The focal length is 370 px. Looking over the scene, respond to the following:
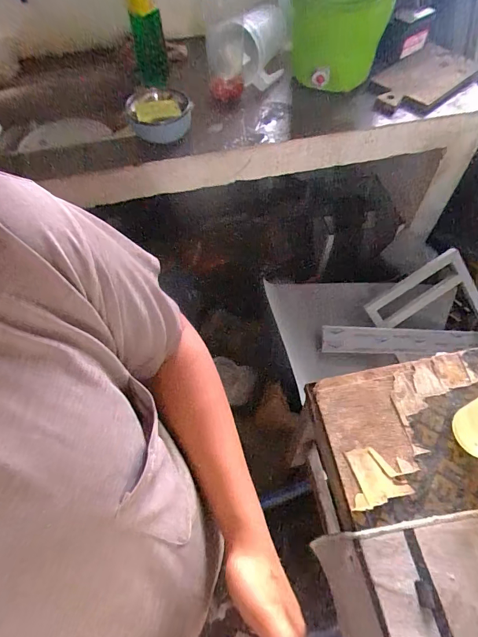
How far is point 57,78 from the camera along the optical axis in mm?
1003

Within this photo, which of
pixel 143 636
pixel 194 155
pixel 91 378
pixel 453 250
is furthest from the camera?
pixel 453 250

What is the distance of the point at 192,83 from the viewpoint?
101.9 cm

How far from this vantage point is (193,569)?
32.4cm

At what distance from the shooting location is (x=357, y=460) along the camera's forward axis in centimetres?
55.1

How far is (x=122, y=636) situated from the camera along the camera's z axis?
25.1cm

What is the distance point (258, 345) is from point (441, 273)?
611mm

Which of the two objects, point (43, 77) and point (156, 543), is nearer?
point (156, 543)

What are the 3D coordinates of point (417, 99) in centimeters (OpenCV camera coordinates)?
(44.5, -54.6, 92.9)

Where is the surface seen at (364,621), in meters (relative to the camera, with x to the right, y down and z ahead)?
(0.210, 0.504, 0.620)

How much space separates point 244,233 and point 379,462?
77.3 cm

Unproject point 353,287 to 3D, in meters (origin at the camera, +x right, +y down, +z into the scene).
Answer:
(0.346, -0.094, 1.128)

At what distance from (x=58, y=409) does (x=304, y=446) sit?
0.76 m

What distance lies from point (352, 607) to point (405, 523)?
25.5cm

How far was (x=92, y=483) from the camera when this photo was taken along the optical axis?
22.2 centimetres

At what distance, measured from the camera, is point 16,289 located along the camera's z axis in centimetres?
19.5

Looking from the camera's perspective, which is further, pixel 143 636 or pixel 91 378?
pixel 143 636

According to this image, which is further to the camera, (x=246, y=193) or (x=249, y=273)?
(x=249, y=273)

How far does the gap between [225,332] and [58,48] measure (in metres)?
0.93

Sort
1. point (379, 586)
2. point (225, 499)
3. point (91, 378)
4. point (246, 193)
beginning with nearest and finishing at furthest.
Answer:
point (91, 378) → point (225, 499) → point (379, 586) → point (246, 193)

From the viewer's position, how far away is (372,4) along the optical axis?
34.25 inches

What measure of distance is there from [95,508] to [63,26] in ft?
3.97

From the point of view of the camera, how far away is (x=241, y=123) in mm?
976
